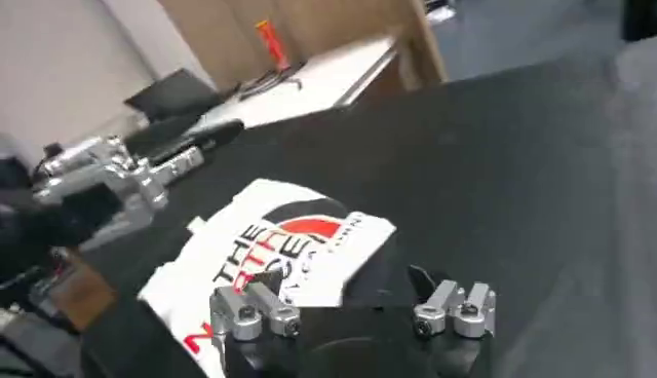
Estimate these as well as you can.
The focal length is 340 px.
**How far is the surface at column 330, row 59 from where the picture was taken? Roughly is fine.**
134cm.

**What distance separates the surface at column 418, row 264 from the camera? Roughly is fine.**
30cm.

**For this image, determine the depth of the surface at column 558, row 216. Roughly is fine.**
27cm.

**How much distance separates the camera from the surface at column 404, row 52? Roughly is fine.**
111cm.

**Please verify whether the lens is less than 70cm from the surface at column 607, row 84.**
Yep.

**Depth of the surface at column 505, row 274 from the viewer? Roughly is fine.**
26cm.

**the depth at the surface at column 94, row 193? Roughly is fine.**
19cm.

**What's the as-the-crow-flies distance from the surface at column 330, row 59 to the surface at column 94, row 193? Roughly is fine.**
128cm.

